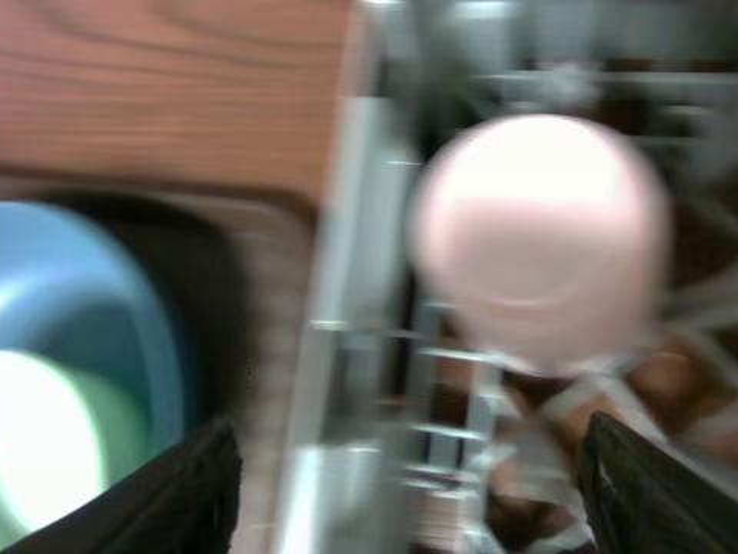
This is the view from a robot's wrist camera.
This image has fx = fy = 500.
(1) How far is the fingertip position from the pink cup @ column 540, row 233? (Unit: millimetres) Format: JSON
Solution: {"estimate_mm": 59}
